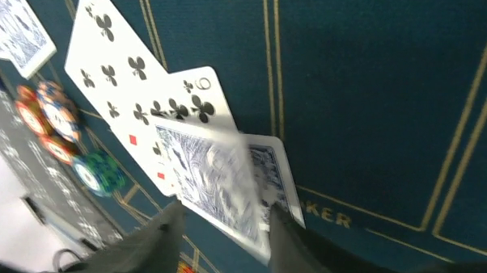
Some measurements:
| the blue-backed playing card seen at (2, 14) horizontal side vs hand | left |
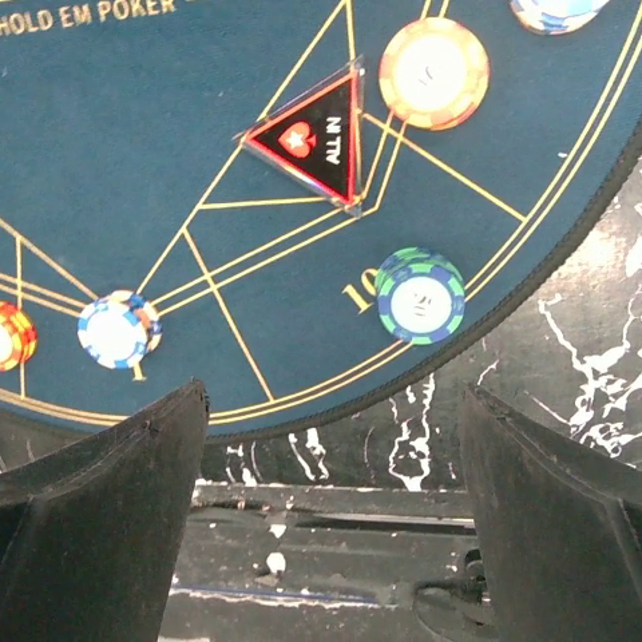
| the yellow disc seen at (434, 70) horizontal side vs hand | right |
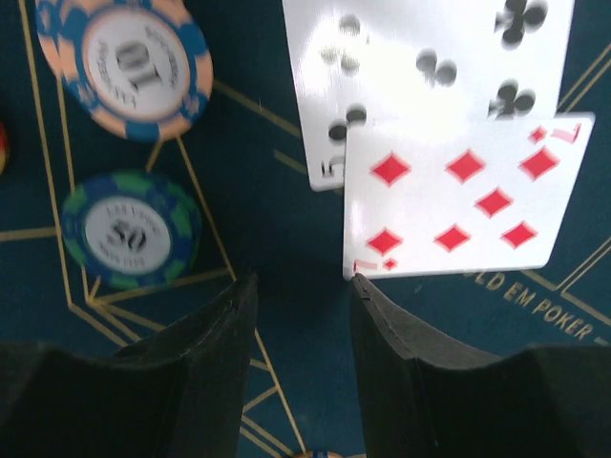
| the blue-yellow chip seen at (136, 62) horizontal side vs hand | left |
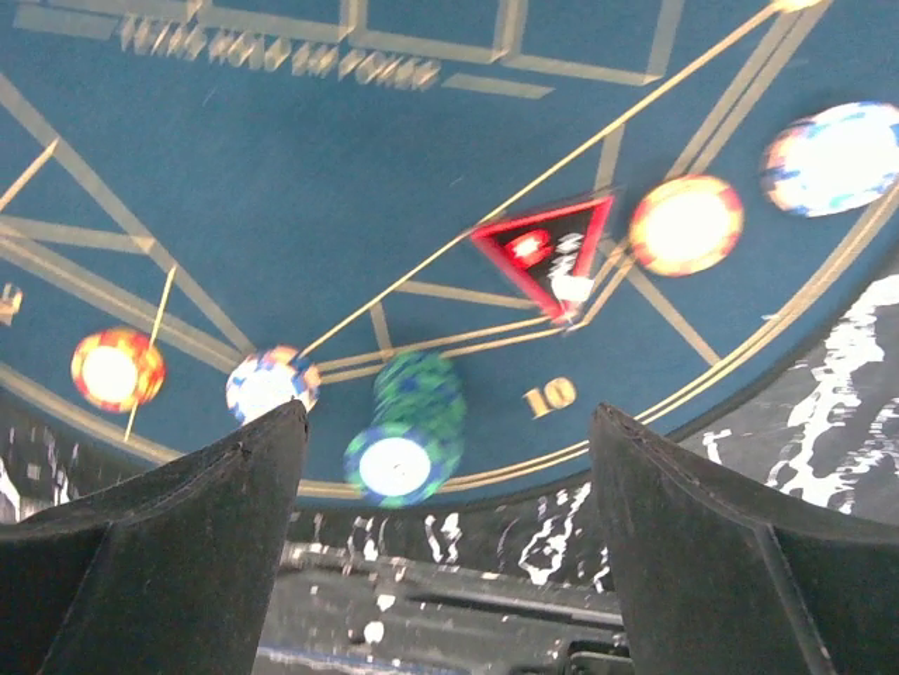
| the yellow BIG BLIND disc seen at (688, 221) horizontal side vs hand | right |
